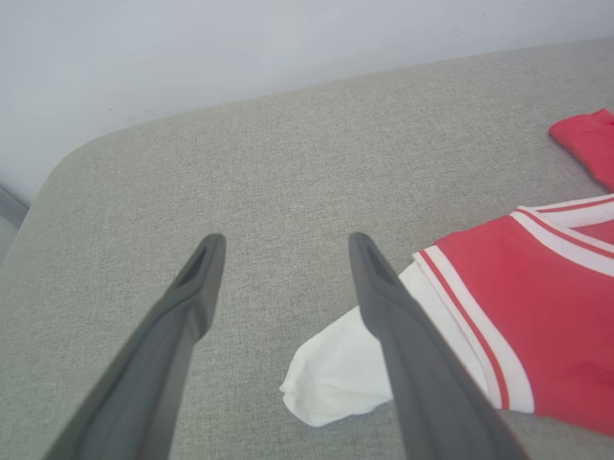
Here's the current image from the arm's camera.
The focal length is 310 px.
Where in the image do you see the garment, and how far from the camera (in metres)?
(581,331), 0.171 metres
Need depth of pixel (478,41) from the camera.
Depth: 0.548 metres.
